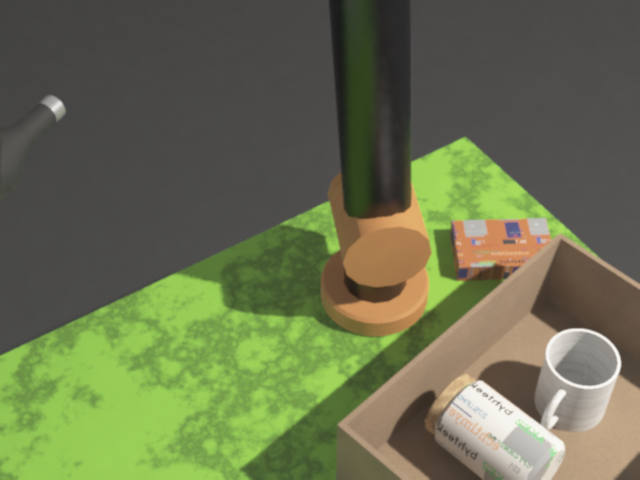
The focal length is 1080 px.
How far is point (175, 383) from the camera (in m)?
1.348
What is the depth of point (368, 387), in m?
1.344
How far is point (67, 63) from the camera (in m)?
2.956
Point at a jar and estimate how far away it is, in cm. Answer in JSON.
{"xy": [492, 433], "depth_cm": 119.8}
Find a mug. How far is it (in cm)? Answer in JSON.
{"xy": [578, 367], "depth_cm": 133.6}
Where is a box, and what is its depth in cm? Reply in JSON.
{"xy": [495, 246], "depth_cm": 146.3}
